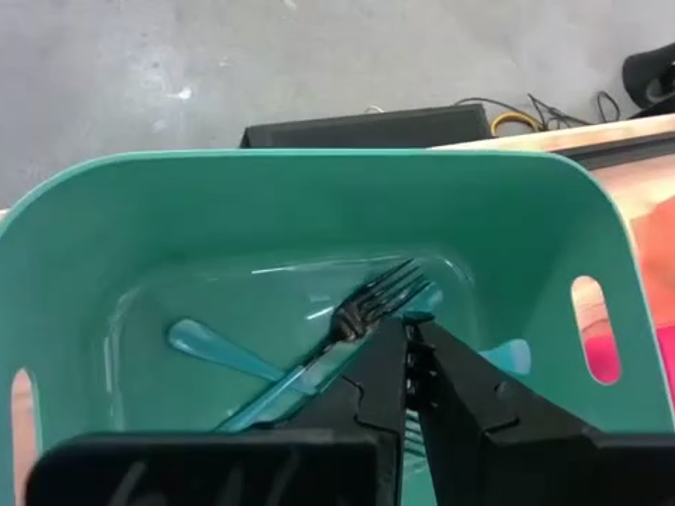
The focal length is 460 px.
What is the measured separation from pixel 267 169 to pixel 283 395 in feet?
0.474

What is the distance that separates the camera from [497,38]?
5.281 feet

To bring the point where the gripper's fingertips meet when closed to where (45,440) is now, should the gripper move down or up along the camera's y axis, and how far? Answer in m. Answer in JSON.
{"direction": "down", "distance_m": 0.047}

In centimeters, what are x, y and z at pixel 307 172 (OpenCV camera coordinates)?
(-1.2, -3.3, 19.0)

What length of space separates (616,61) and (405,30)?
3.327ft

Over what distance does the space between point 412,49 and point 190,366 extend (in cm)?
144.5

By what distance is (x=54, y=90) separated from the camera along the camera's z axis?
107.4 centimetres

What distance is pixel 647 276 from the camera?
1.282ft

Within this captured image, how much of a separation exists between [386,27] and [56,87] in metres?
0.940

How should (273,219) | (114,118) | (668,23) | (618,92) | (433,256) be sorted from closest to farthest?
(273,219) < (433,256) < (114,118) < (618,92) < (668,23)

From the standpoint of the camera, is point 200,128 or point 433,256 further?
point 200,128

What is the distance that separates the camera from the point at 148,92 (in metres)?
1.146

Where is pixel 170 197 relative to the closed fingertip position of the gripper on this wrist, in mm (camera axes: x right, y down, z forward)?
(-83, -42, 76)

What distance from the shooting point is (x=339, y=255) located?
0.294m

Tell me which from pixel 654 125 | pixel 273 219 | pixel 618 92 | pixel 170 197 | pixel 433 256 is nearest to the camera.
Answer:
pixel 170 197

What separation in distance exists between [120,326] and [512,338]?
238 mm

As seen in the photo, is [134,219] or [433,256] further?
[433,256]

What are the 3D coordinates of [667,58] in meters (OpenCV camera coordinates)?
(1.304, -0.771, 1.707)

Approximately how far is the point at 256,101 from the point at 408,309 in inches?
42.00

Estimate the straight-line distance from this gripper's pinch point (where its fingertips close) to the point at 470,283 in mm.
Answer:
226

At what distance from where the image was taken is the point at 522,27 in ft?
5.469

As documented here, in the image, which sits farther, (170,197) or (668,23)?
(668,23)

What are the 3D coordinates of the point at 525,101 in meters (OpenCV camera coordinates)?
(0.672, -0.540, 1.586)

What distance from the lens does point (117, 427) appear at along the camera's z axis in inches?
9.27

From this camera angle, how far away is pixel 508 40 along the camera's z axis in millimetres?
1628

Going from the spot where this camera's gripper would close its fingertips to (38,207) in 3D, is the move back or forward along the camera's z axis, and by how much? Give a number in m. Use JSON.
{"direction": "forward", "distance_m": 0.041}

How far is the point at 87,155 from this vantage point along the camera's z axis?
1.067 meters
